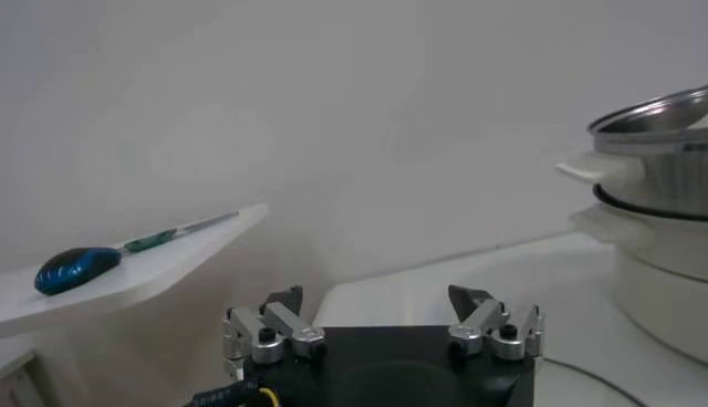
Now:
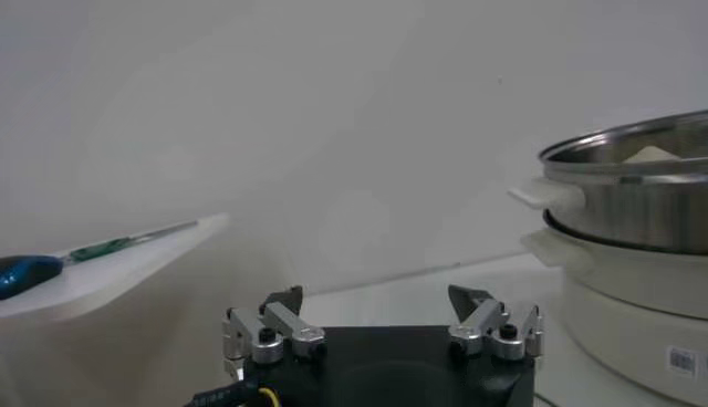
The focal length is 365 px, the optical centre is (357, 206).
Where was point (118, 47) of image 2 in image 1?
[156, 45]
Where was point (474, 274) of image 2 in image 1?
[516, 256]
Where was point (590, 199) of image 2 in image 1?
[650, 170]
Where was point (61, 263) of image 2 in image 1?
[119, 254]
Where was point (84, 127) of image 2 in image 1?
[129, 126]
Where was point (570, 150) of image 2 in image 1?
[624, 121]
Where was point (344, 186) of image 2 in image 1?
[380, 170]
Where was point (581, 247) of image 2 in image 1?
[638, 222]
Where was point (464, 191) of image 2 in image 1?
[503, 171]
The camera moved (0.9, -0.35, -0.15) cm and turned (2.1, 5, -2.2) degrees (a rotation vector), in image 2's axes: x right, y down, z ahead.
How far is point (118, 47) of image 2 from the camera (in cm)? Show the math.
Same point in image 1: (156, 45)
Lens distortion: small
Corrected for the turn = (156, 45) rotated by (-2.1, -5, 2.2) degrees = (123, 44)
Parallax in x = 123 - 118 = 5 px, too small to triangulate
Depth by eye ≈ 60.3 cm
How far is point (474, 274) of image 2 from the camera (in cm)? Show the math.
Same point in image 1: (516, 256)
Lens distortion: small
Corrected for the turn = (516, 256) rotated by (-2.1, -5, 2.2) degrees = (478, 273)
Parallax in x = 478 - 474 = 4 px, too small to triangulate
Depth by eye ≈ 64.7 cm
